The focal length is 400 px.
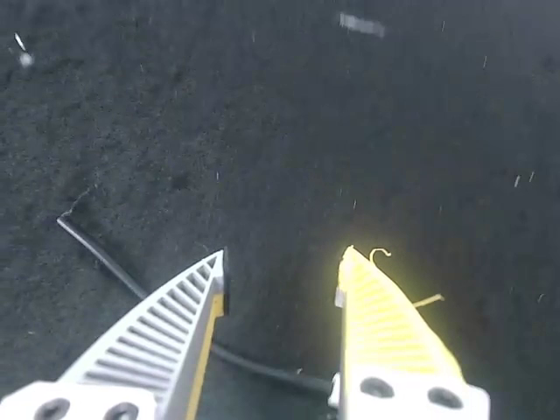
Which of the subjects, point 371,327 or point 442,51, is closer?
point 371,327

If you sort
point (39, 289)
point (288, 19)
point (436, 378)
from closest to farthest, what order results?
1. point (436, 378)
2. point (39, 289)
3. point (288, 19)

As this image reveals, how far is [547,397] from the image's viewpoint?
0.567 ft

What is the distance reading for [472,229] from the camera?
0.203m

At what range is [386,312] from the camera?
3.65 inches

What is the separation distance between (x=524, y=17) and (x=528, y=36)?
1.9cm

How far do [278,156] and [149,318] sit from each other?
5.07 inches

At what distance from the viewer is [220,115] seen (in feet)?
0.699

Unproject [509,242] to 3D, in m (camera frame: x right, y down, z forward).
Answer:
(0.122, 0.020, 0.203)

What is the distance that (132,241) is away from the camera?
0.585 ft

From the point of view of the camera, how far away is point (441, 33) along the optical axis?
0.867 feet

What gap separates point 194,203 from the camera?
0.623 ft

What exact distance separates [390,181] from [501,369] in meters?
0.099

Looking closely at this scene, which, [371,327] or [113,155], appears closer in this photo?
[371,327]

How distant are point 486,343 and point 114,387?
0.168 metres

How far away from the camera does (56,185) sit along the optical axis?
0.608 ft

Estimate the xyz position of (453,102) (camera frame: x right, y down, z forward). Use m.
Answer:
(0.110, -0.060, 0.239)
